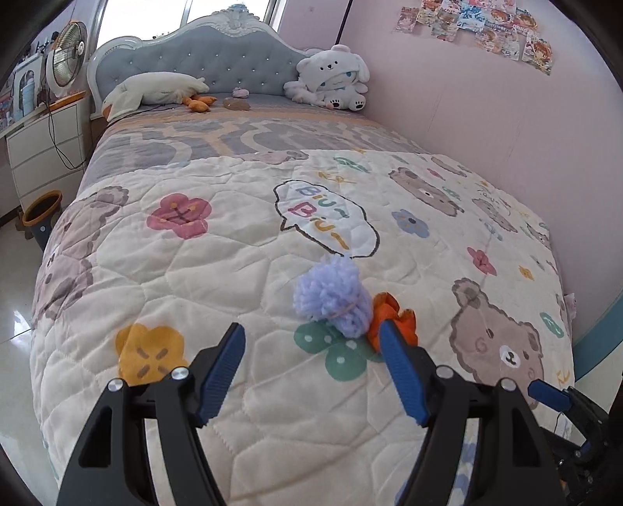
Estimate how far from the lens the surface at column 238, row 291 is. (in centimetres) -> around 21.0 cm
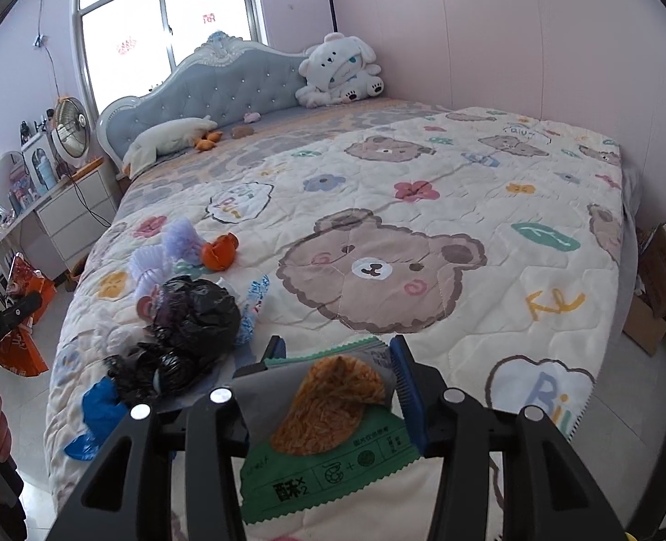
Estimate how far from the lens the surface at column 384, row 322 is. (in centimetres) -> around 24.7 cm
